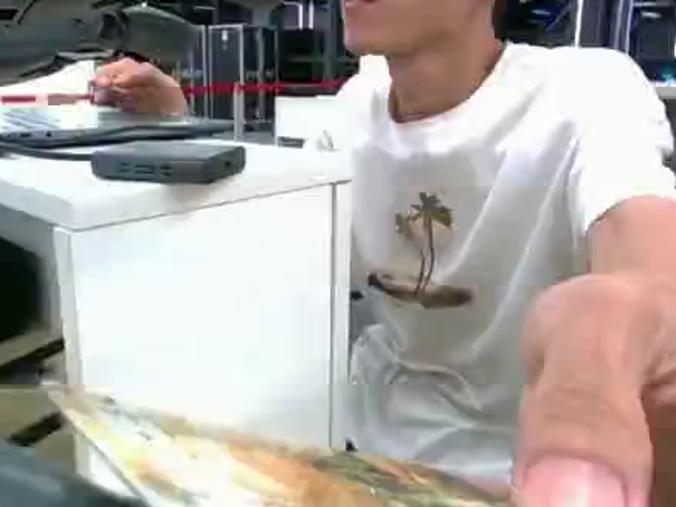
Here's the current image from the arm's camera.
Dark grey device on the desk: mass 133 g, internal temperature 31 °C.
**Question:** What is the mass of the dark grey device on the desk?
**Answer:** 133 g

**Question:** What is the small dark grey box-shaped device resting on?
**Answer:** The dark grey device is resting on the white desk.

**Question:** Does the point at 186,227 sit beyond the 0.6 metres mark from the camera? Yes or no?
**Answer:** no

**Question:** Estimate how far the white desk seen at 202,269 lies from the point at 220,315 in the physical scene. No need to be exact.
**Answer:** approx. 0.03 metres

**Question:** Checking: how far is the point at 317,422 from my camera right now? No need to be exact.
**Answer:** approx. 0.43 metres

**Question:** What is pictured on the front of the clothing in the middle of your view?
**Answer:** Palm trees on an island

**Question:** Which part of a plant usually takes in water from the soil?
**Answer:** The roots

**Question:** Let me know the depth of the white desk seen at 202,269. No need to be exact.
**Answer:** approx. 0.34 metres

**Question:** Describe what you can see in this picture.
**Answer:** A person in a white T-shirt with a palm tree print sits beside a white desk holding a laptop and a dark grey device, with a colourful printed object in the foreground.

